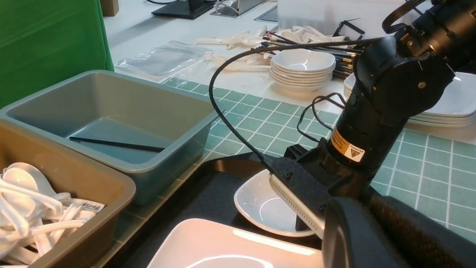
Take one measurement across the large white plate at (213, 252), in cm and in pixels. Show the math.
True size: about 18.5 cm
Edge pixels: (158, 250), (316, 250)
Size in pixels = 316 - 158 = 158 px
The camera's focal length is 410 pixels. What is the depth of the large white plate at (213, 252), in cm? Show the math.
Depth = focal length * true size / size in pixels = 410 * 18.5 / 158 = 48.0 cm
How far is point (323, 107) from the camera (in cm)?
83.6
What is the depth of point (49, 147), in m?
0.55
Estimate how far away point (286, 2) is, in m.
1.22
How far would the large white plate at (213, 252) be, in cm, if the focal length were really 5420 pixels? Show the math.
Depth = focal length * true size / size in pixels = 5420 * 18.5 / 158 = 634.6 cm
